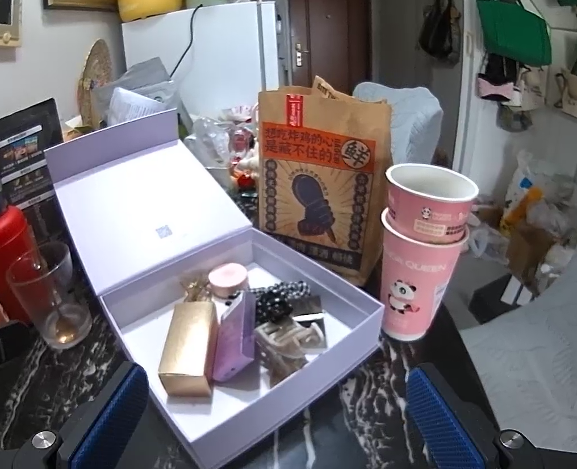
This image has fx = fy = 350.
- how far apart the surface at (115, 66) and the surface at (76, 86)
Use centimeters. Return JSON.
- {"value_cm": 30.3}
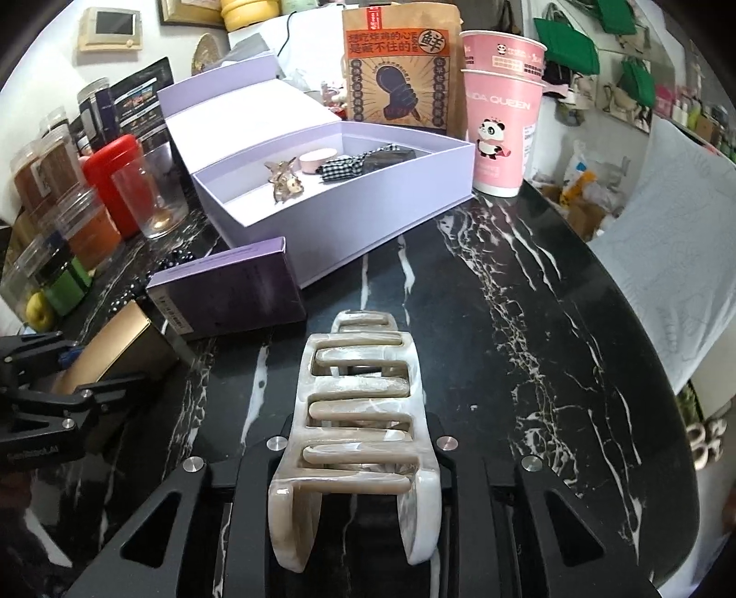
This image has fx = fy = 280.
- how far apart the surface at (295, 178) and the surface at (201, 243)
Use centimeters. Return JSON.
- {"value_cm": 12.3}
